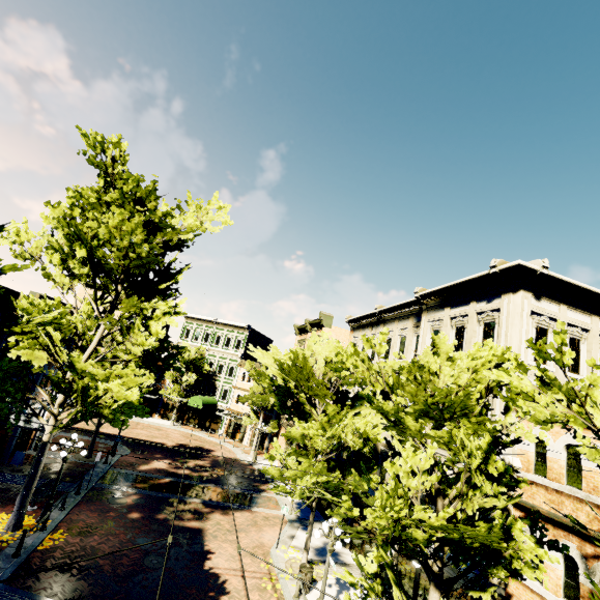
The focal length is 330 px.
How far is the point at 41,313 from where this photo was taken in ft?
43.5

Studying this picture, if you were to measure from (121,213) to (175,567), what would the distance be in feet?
48.8

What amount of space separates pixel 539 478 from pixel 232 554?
13.6 metres

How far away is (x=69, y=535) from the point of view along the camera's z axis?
14.2m

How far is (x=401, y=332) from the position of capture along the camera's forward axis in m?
19.9

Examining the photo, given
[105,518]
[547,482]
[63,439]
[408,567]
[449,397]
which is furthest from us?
[105,518]

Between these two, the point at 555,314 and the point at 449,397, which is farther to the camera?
the point at 555,314

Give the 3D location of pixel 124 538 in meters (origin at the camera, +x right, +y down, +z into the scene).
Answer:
(-7.92, 10.80, 14.93)

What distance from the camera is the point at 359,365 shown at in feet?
27.3

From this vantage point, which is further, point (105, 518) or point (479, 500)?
point (105, 518)

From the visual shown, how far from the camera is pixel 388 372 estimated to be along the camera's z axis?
839 centimetres

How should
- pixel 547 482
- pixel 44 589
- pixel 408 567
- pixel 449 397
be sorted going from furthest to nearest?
pixel 408 567 > pixel 44 589 > pixel 547 482 > pixel 449 397

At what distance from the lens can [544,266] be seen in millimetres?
12103

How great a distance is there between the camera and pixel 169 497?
66.5ft

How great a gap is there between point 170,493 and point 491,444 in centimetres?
2075

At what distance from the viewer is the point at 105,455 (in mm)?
24652

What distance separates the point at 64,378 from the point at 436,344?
1462 cm

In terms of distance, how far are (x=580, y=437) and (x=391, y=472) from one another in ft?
12.6

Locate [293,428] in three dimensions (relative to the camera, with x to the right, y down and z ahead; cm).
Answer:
(-29, 588, 1511)

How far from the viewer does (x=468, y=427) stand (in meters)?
7.00

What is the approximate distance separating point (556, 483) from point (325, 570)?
8.50m

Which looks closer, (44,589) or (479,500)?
(479,500)

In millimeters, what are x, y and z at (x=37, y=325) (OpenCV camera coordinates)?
(-9650, 970, 12126)
